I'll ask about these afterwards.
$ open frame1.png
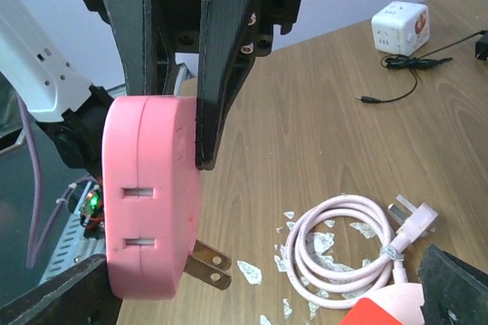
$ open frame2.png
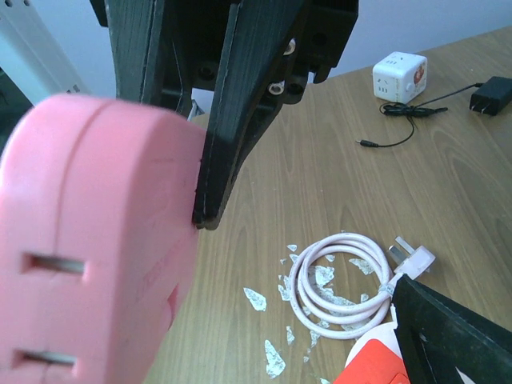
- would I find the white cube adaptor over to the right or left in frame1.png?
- Right
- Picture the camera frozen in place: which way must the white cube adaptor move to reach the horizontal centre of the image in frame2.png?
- Left
